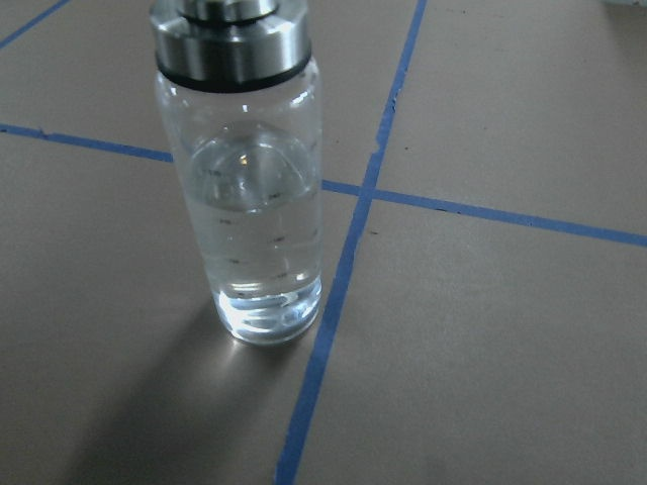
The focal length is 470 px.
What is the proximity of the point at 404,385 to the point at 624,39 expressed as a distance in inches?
18.63

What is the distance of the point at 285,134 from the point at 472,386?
160 mm

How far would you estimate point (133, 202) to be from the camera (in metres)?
0.325

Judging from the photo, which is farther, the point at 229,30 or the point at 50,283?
the point at 50,283

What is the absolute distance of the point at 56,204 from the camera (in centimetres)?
32.2

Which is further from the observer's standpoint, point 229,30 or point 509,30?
point 509,30

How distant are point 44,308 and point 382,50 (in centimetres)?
37.8

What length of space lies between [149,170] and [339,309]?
184mm

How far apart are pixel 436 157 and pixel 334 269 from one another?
13.7cm

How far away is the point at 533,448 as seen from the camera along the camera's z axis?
0.221m

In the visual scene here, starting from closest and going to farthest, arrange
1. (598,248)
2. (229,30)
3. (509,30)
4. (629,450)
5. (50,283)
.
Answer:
(229,30) → (629,450) → (50,283) → (598,248) → (509,30)

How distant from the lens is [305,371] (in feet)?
0.794

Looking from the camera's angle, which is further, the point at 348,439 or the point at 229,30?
the point at 348,439

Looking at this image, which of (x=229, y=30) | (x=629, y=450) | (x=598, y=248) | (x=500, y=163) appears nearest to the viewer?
(x=229, y=30)

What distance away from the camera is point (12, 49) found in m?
0.465

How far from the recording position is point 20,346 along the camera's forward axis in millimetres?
251

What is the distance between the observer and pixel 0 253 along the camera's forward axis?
0.293m

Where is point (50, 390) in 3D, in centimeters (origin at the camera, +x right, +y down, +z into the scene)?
(-13.8, 7.5, 23.5)

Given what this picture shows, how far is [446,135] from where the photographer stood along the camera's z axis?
379 millimetres

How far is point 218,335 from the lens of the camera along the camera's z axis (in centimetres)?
25.7

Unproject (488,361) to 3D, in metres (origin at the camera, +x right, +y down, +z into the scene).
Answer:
(0.088, 0.064, 0.250)

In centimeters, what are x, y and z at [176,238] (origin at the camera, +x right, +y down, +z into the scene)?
(-9.6, -0.1, 30.3)

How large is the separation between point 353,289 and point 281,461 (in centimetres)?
10.3
